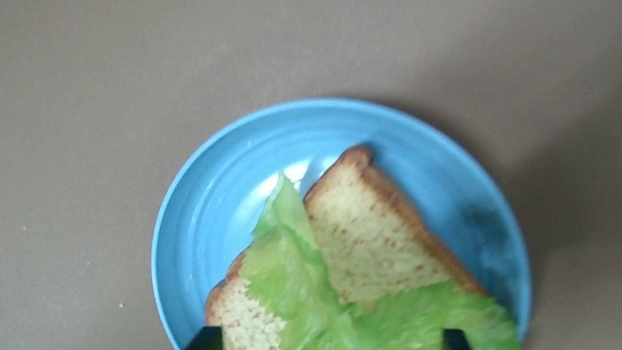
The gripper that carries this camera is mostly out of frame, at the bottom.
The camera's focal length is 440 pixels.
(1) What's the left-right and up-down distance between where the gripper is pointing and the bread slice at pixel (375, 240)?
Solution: Shift it 16 millimetres to the right and 25 millimetres up.
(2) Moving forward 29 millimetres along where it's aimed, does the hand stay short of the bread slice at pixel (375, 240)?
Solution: Yep
